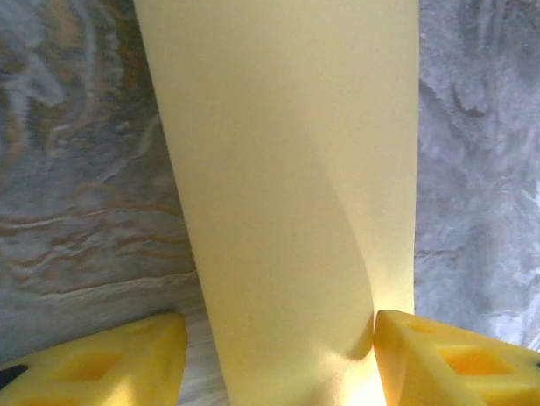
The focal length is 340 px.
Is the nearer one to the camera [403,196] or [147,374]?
[147,374]

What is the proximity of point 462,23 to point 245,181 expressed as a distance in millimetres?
126

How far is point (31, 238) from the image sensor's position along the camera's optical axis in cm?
6.8

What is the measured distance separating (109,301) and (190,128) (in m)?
0.04

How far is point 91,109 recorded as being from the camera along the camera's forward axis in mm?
69

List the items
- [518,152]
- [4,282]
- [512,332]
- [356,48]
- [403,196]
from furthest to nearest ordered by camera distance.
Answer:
1. [512,332]
2. [518,152]
3. [403,196]
4. [356,48]
5. [4,282]

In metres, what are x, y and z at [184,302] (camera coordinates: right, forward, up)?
(-0.023, 0.093, -0.027)

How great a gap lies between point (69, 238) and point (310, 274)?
0.06 meters

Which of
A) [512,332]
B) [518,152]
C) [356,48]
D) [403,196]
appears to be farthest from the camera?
[512,332]

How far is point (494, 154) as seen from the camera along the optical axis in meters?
0.19

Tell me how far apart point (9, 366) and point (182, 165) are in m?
0.05

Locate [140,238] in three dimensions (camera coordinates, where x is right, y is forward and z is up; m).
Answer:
(-0.031, 0.081, -0.008)

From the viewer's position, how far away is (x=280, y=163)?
0.278 ft

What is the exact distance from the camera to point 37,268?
0.07m

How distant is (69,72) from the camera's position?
0.213 ft

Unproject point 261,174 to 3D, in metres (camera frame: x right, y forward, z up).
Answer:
(-0.002, 0.083, 0.007)

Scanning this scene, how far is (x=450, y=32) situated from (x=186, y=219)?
0.13 metres

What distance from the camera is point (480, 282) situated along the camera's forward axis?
23.1 cm

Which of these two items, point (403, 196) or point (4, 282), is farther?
point (403, 196)

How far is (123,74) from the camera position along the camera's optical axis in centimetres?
7.1

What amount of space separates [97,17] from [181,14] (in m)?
0.02

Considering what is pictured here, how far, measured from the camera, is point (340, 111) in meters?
0.09

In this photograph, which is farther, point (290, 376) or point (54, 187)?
point (290, 376)
